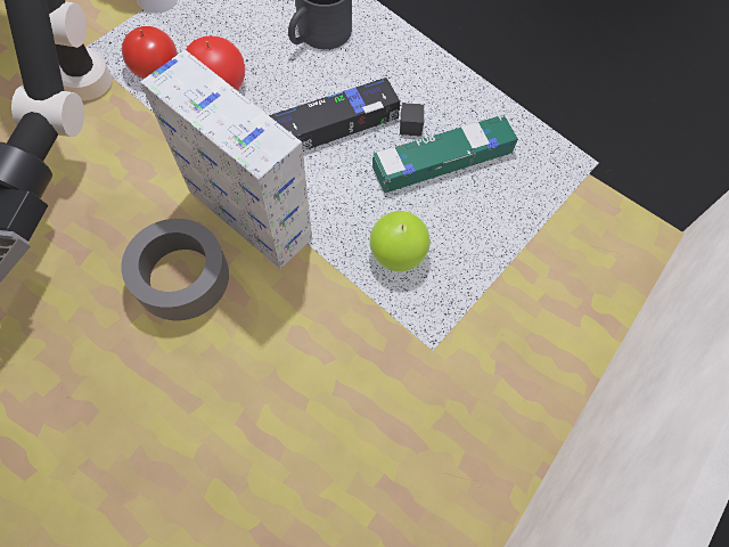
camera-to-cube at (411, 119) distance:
85.7 cm
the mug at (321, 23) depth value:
89.2 cm
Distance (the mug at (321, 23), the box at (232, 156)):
38.1 cm
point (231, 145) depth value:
61.2 cm
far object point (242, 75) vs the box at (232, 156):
Point (242, 75)
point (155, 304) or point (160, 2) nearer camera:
Point (155, 304)
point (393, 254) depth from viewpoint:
74.6 cm
